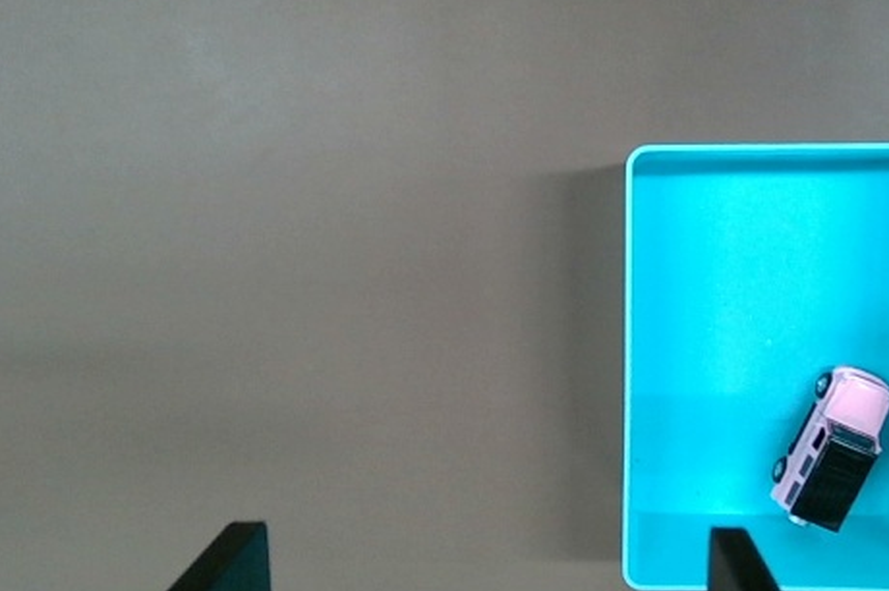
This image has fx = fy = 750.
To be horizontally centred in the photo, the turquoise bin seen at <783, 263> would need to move left.
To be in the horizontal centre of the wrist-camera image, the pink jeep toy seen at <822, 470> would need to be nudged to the left.
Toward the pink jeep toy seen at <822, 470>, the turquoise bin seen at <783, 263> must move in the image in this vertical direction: down.
